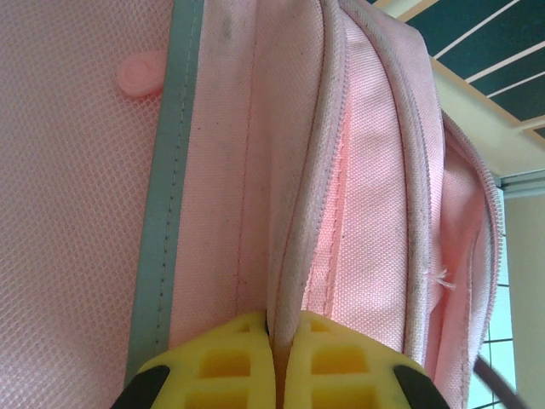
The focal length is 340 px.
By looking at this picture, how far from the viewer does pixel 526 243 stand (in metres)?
0.71

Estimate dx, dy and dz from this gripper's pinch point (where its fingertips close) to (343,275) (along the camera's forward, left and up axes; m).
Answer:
(0.008, -0.020, 0.013)

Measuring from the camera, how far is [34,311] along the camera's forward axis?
0.301 feet

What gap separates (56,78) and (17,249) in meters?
0.05

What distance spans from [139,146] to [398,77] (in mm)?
87

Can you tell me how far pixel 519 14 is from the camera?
1.034ft

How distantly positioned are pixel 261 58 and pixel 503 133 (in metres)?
0.59

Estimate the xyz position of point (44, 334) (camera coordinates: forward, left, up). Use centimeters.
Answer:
(9.2, 6.2, -3.5)

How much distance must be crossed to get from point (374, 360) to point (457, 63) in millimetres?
424

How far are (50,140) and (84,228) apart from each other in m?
0.03

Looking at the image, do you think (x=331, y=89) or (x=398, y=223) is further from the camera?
(x=398, y=223)

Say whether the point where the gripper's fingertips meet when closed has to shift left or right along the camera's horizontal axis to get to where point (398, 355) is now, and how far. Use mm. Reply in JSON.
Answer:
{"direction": "right", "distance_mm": 24}

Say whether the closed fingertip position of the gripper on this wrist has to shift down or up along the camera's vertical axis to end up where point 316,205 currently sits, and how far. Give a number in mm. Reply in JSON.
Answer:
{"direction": "up", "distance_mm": 34}

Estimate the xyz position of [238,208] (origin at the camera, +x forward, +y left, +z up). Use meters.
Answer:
(0.101, 0.010, -0.001)

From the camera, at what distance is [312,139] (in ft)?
0.28

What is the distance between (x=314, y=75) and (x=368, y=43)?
38 mm

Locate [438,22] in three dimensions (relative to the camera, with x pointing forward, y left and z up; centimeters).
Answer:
(32.9, -16.5, 18.1)

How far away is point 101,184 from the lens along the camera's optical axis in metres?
0.10

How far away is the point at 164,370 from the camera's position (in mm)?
62

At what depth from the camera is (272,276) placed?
83 mm

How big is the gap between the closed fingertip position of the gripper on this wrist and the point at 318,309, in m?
0.01

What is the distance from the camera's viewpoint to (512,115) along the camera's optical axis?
1.604ft

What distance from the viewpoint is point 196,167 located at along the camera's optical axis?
100mm
